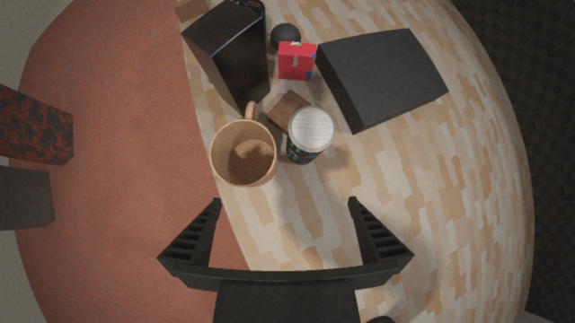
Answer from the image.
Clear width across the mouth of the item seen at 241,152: 7.8 centimeters
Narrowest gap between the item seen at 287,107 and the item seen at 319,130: 0.7 centimeters
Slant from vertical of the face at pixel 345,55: 90 deg
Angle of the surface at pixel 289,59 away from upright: 1 deg
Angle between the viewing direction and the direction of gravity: 7 deg
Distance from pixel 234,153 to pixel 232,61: 17.1 centimeters
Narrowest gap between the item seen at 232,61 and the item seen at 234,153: 1.5 centimeters
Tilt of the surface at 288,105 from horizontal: 0 deg
